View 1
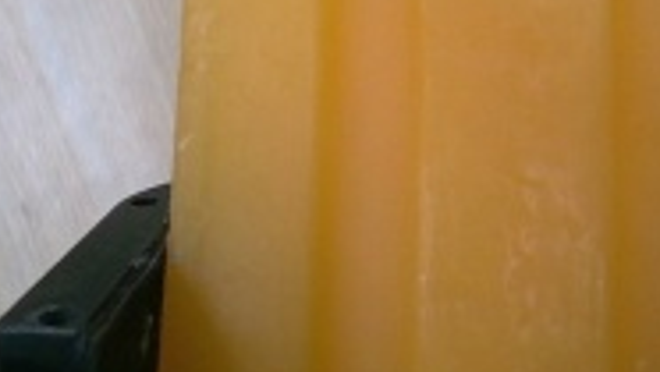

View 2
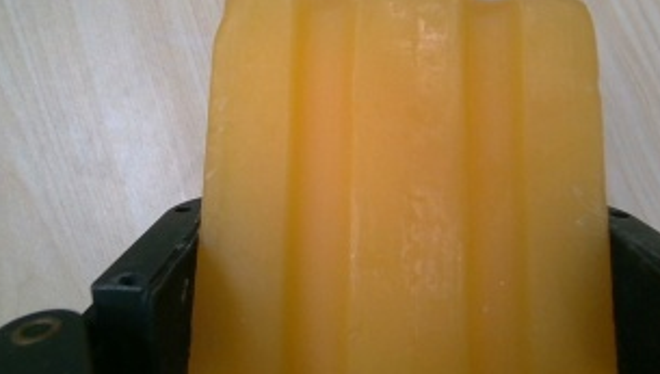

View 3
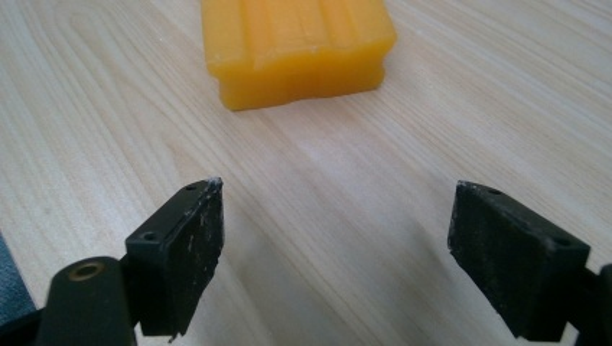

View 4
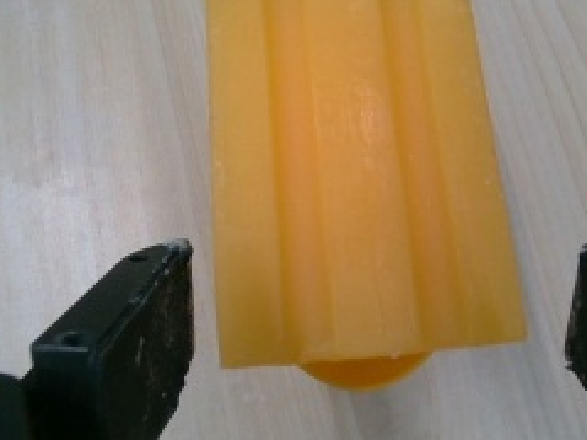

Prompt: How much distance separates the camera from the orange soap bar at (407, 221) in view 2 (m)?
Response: It's 0.073 m away.

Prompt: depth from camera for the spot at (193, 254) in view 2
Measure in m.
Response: The spot at (193, 254) in view 2 sits about 0.077 m away.

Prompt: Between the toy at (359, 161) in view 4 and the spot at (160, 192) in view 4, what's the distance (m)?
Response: They're about 0.111 m apart.

